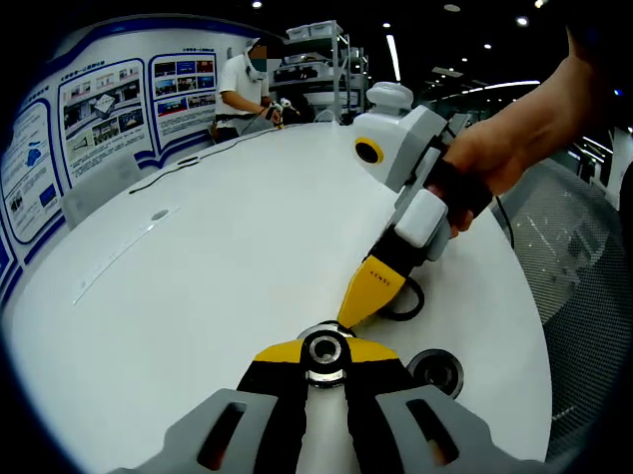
How far do you reckon point (x=340, y=136) is from point (x=314, y=90) (m)? Answer in a sentence.
The real-world distance between point (x=340, y=136) and point (x=314, y=90) is approximately 1.982 meters.

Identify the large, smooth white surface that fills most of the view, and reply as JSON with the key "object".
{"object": "table"}

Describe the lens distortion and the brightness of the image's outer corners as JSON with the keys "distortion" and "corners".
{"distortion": "strong wide-angle, fisheye-like curving", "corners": "dark"}

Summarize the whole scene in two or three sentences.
A gripper with yellow and black jaws is at a small round part with a dark ring over a white table, while a hand on the right holds another white, black and yellow gripper device whose tip reaches the same spot. Another dark ring-shaped part lies on the table nearby. In the background, a person in a white top stands near shelving and a wall of blue and white display panels.

How far from the spot at (x=323, y=347) is point (x=469, y=296) (m)? Answer in a sentence.
Point (x=469, y=296) and the spot at (x=323, y=347) are 0.146 meters apart.

